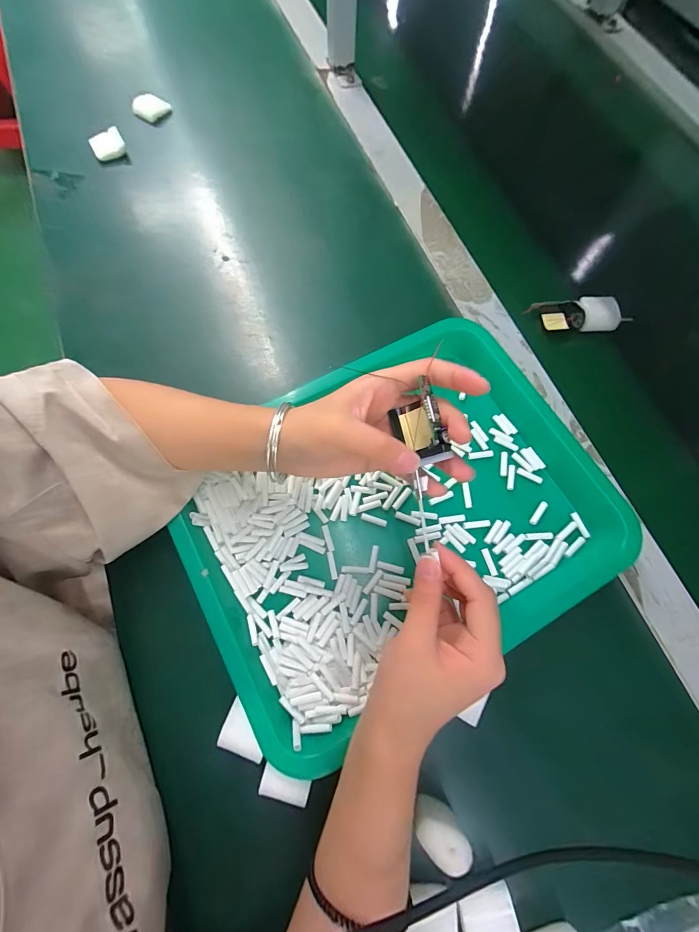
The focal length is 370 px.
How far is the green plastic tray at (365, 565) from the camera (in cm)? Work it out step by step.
Opposite edges: (227, 672), (575, 438)
True size ≈ 35.1 cm
Size in the image = √((575 − 227)² + (672 − 438)²) = 419 px
Depth = focal length × true size / size in the image = 370 × 35.1 / 419 = 31.0 cm
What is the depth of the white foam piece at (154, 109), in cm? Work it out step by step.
Opposite edges: (133, 98), (167, 118)
True size ≈ 4.9 cm
Size in the image = √((167 − 133)² + (118 − 98)²) = 39 px
Depth = focal length × true size / size in the image = 370 × 4.9 / 39 = 46.5 cm
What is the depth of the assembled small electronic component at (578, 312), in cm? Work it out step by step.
Opposite edges: (525, 313), (622, 314)
True size ≈ 10.5 cm
Size in the image = √((622 − 525)² + (314 − 313)²) = 97 px
Depth = focal length × true size / size in the image = 370 × 10.5 / 97 = 40.1 cm
